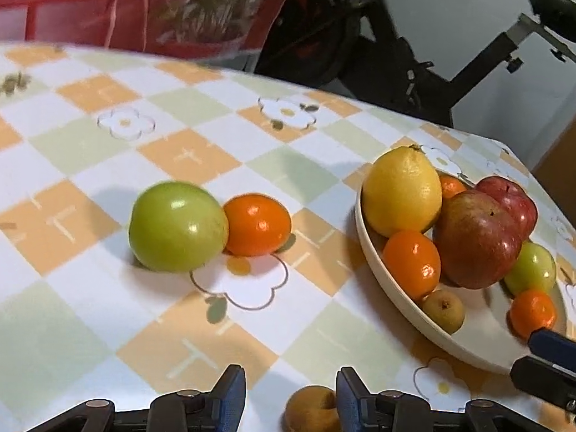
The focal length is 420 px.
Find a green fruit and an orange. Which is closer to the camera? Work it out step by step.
Green fruit: pixel (178, 227), depth: about 18.0 cm
Orange: pixel (256, 224), depth: about 21.3 cm
Compare the depths: 18.0 < 21.3
Answer: green fruit
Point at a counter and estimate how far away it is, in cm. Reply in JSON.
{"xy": [19, 291], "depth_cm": 16.8}
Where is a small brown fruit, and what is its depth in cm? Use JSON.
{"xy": [313, 415], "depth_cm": 16.1}
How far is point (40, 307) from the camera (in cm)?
16.7
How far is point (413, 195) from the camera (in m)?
0.25
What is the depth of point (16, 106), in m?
0.24
